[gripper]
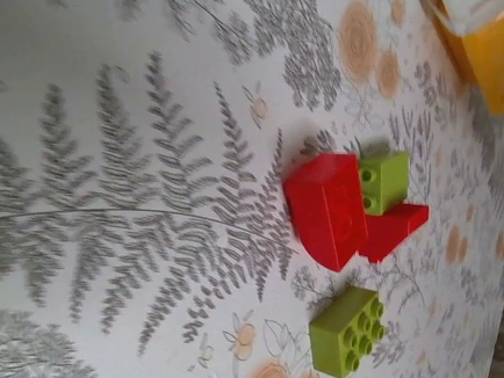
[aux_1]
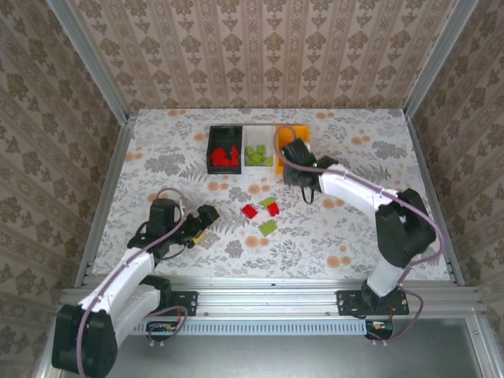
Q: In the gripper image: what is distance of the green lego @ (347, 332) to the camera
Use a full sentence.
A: The camera is separated from the green lego @ (347, 332) by 9.5 inches.
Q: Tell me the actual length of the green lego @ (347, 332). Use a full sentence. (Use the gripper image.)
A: The longest visible dimension of the green lego @ (347, 332) is 2.1 inches.
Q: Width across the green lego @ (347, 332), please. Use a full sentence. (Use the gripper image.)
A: To fit around the green lego @ (347, 332), the fingers should spread 1.4 inches.
